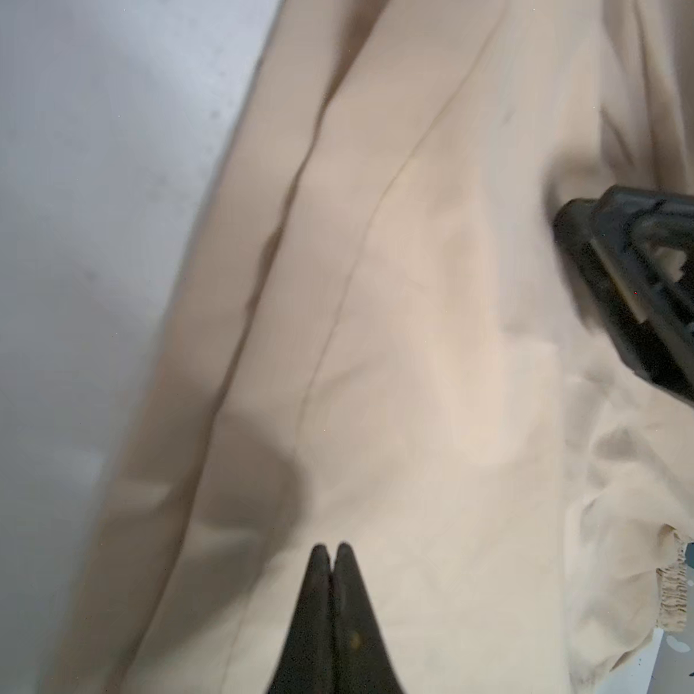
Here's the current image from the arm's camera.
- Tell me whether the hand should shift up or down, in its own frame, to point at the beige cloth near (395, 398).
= up
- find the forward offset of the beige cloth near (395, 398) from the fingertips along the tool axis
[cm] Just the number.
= 2.9
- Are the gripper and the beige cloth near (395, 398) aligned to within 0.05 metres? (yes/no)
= yes
